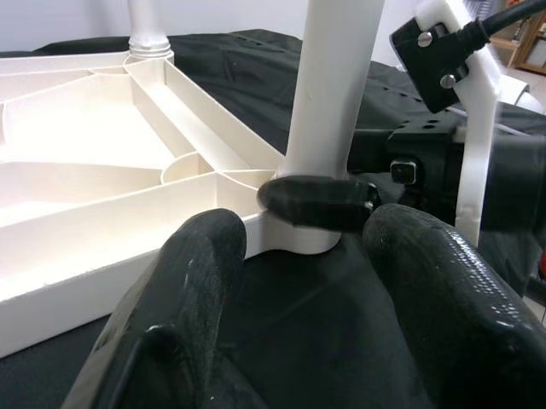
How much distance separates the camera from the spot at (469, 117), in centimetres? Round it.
13 cm

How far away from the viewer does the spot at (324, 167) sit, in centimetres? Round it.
18 cm

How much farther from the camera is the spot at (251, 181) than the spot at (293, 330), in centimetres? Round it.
5 cm

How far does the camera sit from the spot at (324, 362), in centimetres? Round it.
15 cm

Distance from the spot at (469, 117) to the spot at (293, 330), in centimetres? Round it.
11 cm

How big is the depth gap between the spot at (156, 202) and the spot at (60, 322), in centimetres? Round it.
4 cm

